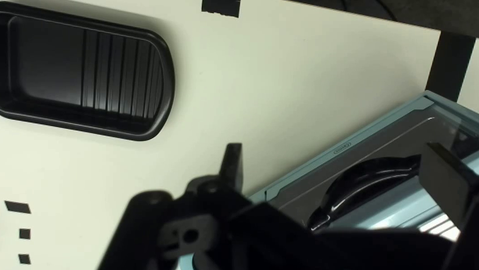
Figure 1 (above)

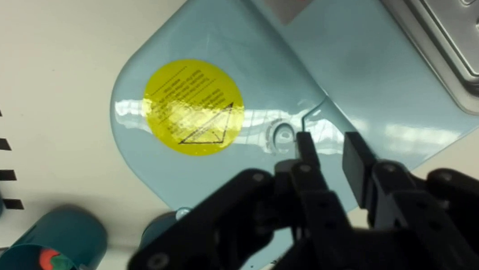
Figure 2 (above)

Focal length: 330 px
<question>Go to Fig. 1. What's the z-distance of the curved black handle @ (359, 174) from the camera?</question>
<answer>308 mm or so.</answer>
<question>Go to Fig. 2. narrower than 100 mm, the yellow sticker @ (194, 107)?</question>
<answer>yes</answer>
